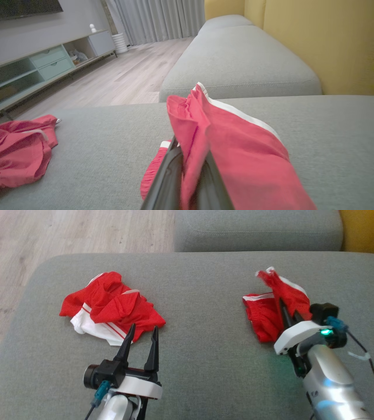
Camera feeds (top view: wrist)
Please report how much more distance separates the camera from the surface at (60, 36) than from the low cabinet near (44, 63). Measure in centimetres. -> Depth difference is 45 cm.
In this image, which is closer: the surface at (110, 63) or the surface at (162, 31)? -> Going with the surface at (110, 63).
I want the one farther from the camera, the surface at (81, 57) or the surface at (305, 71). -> It would be the surface at (81, 57).
